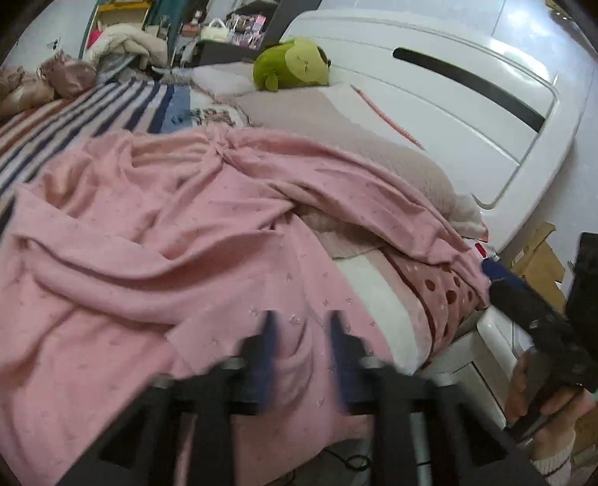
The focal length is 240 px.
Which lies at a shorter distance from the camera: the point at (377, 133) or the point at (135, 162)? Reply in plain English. The closer one is the point at (135, 162).
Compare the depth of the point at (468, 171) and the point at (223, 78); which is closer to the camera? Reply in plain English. Should be the point at (468, 171).
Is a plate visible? no
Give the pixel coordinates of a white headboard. (460, 101)
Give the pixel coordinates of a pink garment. (147, 242)
